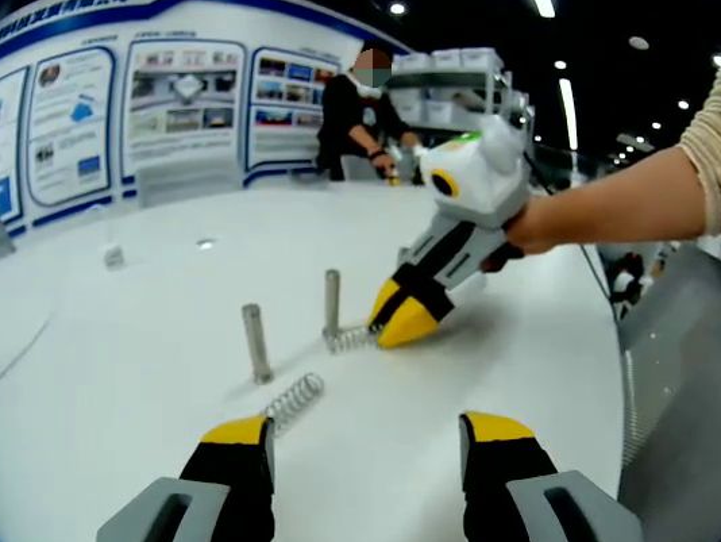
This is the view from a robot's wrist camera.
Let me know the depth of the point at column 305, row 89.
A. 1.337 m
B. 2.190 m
B
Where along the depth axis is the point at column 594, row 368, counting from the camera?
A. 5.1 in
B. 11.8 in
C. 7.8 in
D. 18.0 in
C
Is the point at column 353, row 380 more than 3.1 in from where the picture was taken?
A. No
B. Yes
B
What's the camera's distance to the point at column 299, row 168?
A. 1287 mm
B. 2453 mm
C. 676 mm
B
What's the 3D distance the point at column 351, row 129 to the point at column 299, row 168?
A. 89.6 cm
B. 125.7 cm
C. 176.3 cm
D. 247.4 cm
B
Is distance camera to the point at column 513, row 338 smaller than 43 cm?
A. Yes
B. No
A
